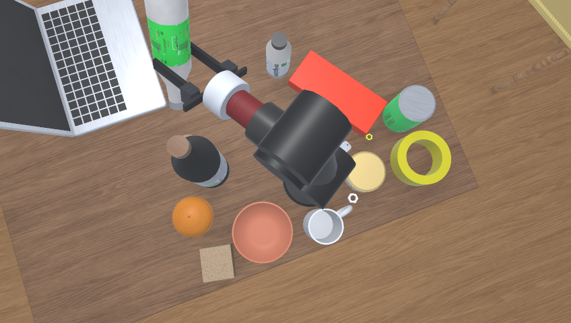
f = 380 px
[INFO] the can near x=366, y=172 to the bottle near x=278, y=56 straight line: 296 mm.
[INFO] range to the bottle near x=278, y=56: 729 mm.
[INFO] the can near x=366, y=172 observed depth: 782 mm.
